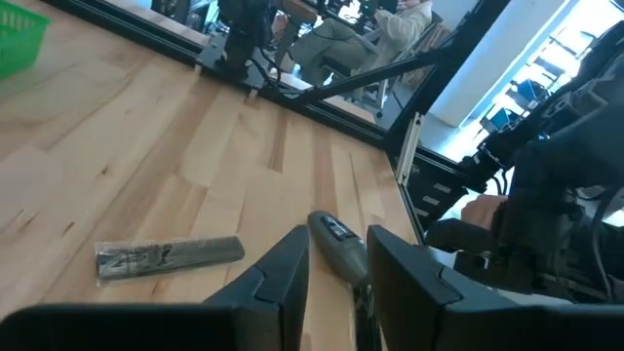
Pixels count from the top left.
Operator: The gripper tips — how far from the gray comb in millimeters?
Robot: 231 mm
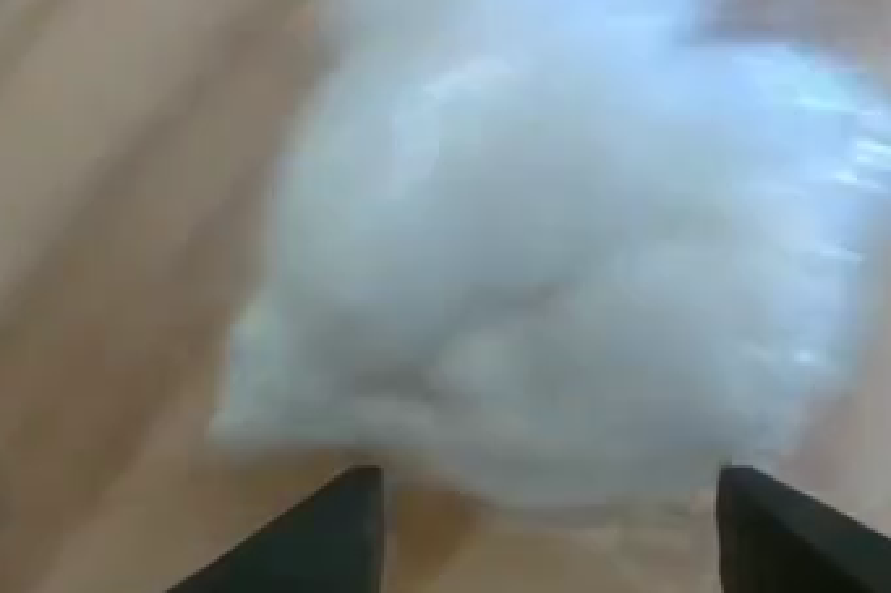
Operator: The gripper tips — how far from the white packet near [557, 176] in millimeters?
Robot: 41 mm
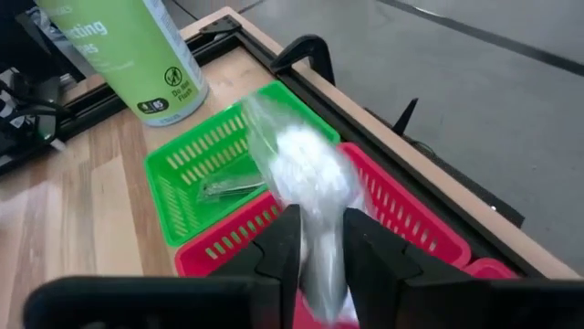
Operator: The gripper tips — how far from the white puffy packet near [306, 187] in millimeters?
Robot: 11 mm
